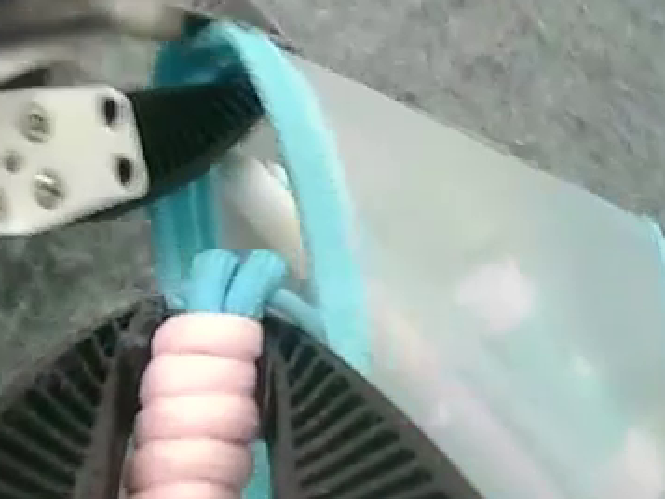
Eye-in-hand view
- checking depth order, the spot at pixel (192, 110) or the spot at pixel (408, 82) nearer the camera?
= spot at pixel (192, 110)
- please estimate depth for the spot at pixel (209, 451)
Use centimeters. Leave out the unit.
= 11.3
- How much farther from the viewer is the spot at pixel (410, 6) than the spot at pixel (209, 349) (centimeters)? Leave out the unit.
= 21.1
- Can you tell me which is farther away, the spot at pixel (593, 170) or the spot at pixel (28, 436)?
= spot at pixel (593, 170)
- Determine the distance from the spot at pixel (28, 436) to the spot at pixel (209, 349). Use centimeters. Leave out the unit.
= 3.1
